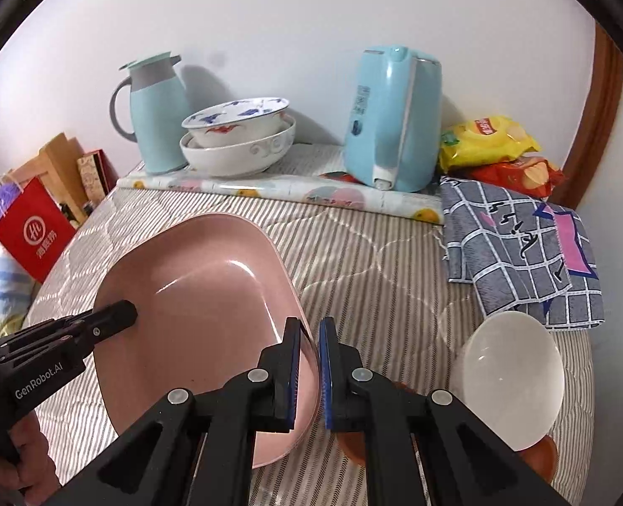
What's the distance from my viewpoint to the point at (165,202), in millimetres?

380 mm

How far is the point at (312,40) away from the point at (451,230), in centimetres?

37.9 cm

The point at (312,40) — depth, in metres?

0.332 m

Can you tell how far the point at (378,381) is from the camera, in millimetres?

72 mm

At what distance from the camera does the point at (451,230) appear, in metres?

0.269 m

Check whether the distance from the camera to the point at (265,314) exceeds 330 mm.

No

